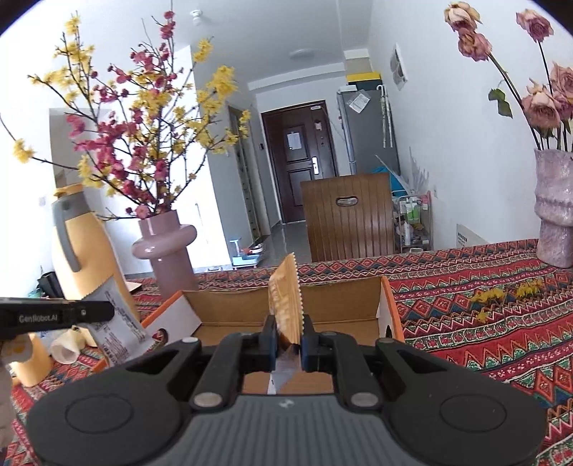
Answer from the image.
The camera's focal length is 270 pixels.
(1) The dark brown door at [299, 161] vs the point at [303, 54], which is nearer the lens? Reply in plain English.
Solution: Should be the point at [303, 54].
(2) Between point [437, 199] and the floor at [290, 244], which is nearer the lens? Reply in plain English.
Solution: Pretty sure it's point [437, 199].
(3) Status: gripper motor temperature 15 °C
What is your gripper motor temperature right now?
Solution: 15 °C
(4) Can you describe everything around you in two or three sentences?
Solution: My black gripper is in front of an open brown box on a table with a patterned cloth, and a pointed brown and white item is between the fingers. Vases of flowers stand on both sides, and a crumpled silvery item is on the left. Behind the table are white walls and a dark brown door.
(5) Is the table at [484, 323] less than 60 cm from the camera? True or false?
Solution: True
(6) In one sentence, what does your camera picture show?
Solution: It shows my black gripper by an open brown box on a covered table, with vases of flowers to either side and a room with a dark door behind.
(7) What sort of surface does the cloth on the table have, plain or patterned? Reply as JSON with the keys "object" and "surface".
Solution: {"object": "tablecloth", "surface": "patterned"}
